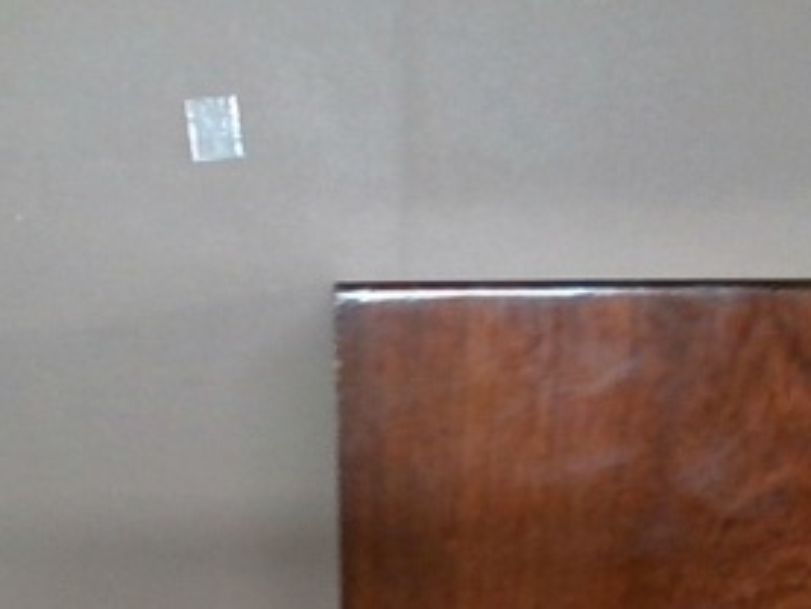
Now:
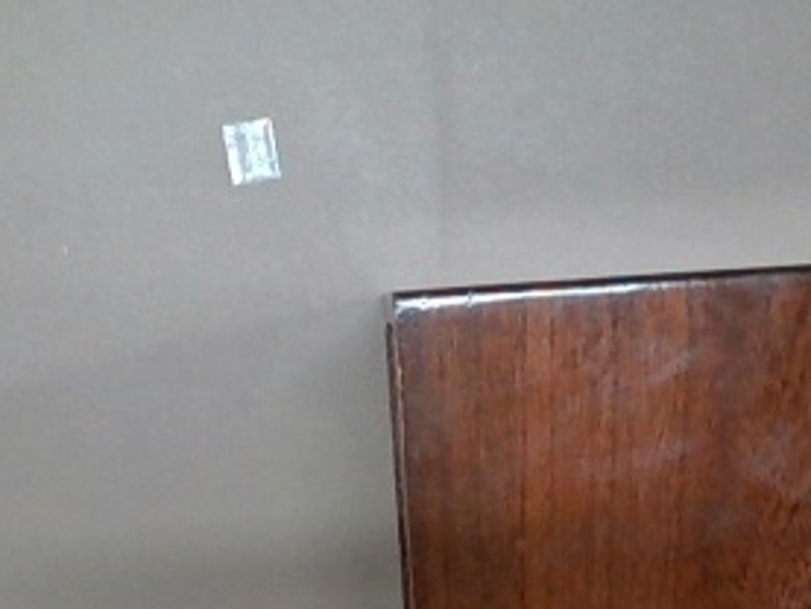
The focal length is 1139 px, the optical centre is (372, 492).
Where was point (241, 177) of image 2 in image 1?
[202, 154]
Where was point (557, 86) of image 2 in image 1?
[527, 81]
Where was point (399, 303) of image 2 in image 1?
[340, 294]
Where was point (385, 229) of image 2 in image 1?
[345, 216]
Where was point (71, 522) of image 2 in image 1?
[13, 495]
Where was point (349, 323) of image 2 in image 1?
[304, 308]
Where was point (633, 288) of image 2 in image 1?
[578, 292]
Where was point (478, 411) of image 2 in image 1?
[415, 408]
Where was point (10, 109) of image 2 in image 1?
out of view
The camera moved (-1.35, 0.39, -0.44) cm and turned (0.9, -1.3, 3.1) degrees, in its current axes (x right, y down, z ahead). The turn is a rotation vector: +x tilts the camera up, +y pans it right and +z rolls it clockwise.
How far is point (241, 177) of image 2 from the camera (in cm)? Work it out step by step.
In image 1: (202, 154)
Lens distortion: small
Corrected for the turn = (202, 154) rotated by (-0.9, 1.3, -3.1) degrees = (212, 183)
Disparity in x = 212 - 241 = -29 px
Pixels from centre = 212 - 372 = -160 px
Depth = (focal length * move right - pixels from centre * move ahead) / disparity = (1139 * (-1.35) - (-160) * (-0.44)) / (-29) = (-1537.65 - 70.4) / (-29) = -1608.05 / (-29) = 55.4 cm
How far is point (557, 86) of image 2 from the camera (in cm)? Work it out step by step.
In image 1: (527, 81)
Lens distortion: small
Corrected for the turn = (527, 81) rotated by (-0.9, 1.3, -3.1) degrees = (531, 91)
Disparity in x = 531 - 557 = -26 px
Pixels from centre = 531 - 372 = 159 px
Depth = (focal length * move right - pixels from centre * move ahead) / disparity = (1139 * (-1.35) - 159 * (-0.44)) / (-26) = (-1537.65 - (-69.96)) / (-26) = -1467.69 / (-26) = 56.4 cm
